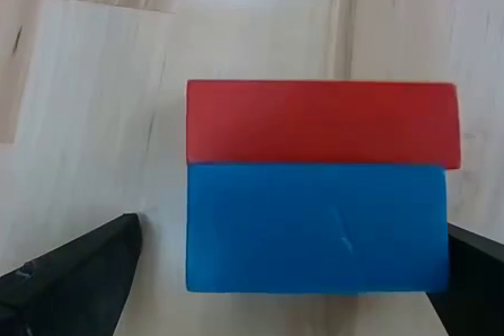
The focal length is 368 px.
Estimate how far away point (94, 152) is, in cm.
11.2
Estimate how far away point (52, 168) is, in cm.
11.1
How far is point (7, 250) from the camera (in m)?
0.108
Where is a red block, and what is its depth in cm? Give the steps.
Position in the image: (322, 122)
Opposite edges: (186, 119), (458, 125)
Size in the image = √((458 − 186)² + (125 − 119)²) = 272 px
Actual size ≈ 7.4 cm
Depth = focal length × actual size / size in the image = 368 × 7.4 / 272 = 10.0 cm
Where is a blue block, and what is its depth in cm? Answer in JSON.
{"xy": [317, 228], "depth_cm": 8.3}
